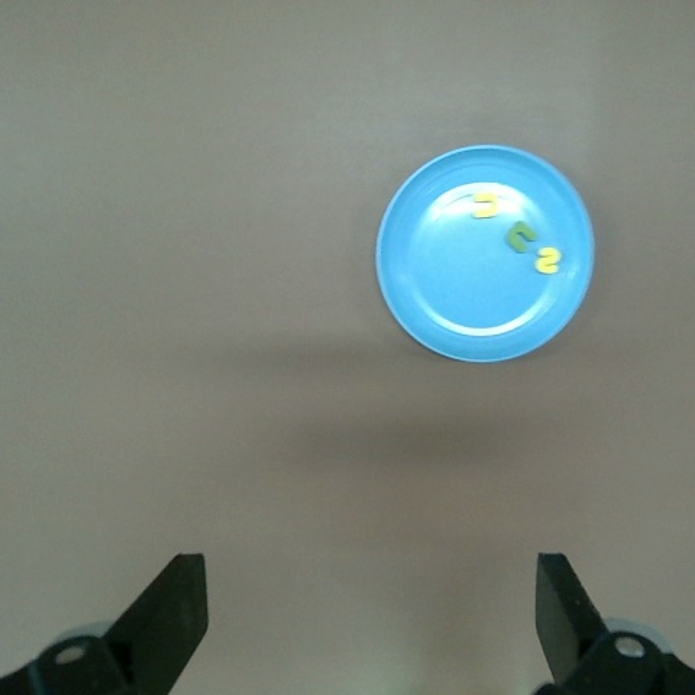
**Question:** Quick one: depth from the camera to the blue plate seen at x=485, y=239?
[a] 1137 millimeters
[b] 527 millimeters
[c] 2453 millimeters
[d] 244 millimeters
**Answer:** b

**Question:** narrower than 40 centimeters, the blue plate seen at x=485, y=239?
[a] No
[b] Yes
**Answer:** b

